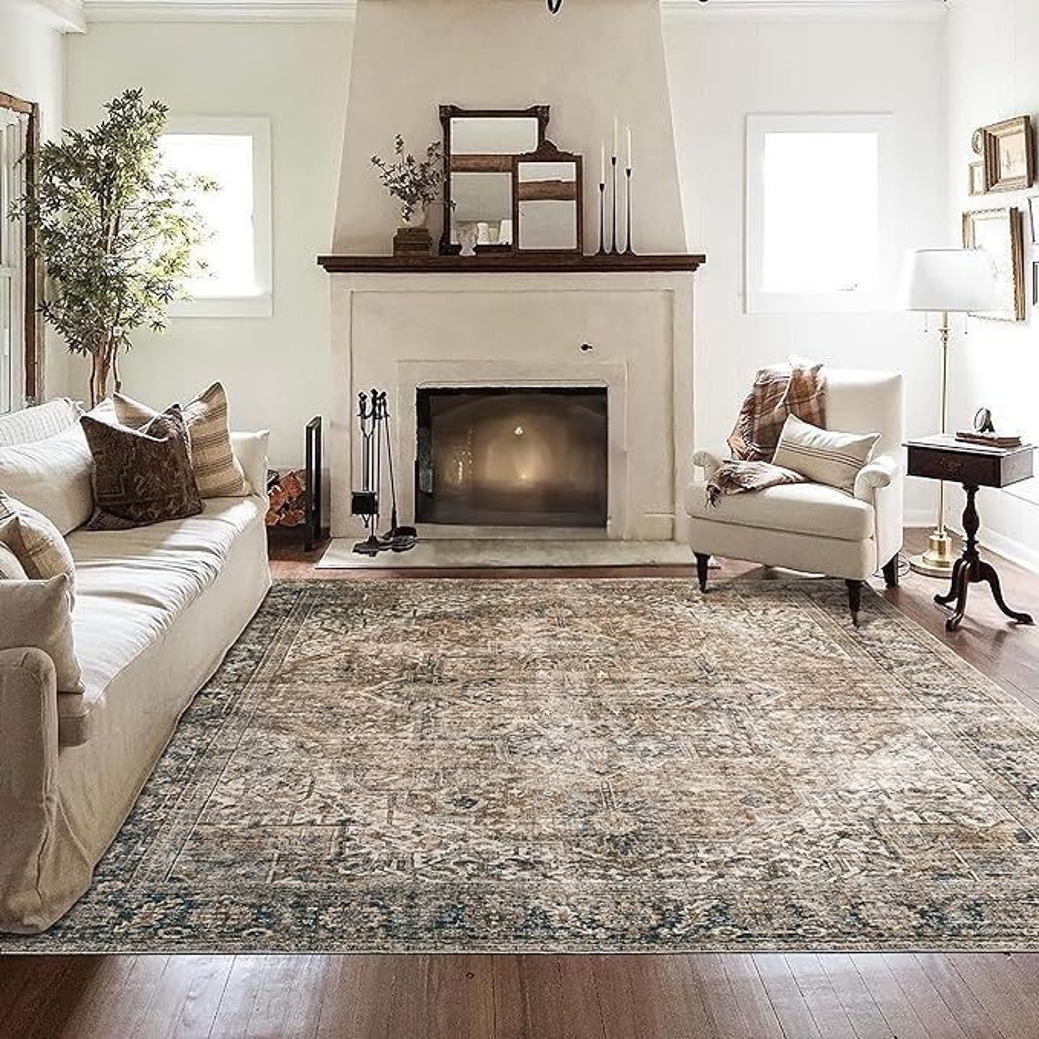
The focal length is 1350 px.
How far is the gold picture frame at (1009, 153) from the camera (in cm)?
631.2
